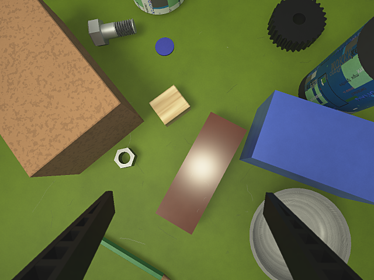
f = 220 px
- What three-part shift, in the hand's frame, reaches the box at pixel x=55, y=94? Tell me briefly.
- The box at pixel x=55, y=94 is 10.7 cm to the left, 5.3 cm up and 6.7 cm forward.
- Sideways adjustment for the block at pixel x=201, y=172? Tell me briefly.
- 1.1 cm to the right, roughly.
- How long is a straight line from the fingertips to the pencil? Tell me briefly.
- Close to 13.2 cm.
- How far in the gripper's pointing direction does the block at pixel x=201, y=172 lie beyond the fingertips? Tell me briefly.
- Something like 7.3 cm.
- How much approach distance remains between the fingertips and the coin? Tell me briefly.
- The coin: 15.8 cm.
